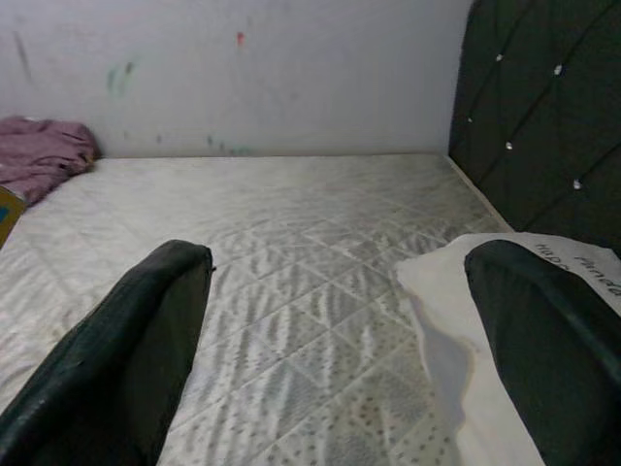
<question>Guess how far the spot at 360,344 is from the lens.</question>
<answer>About 61.8 cm</answer>
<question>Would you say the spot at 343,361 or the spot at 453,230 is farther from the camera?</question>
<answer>The spot at 453,230</answer>
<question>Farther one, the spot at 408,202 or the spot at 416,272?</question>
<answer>The spot at 408,202</answer>
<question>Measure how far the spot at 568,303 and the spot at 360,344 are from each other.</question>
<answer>About 57.3 cm</answer>
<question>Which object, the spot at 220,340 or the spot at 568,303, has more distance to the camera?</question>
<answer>The spot at 220,340</answer>
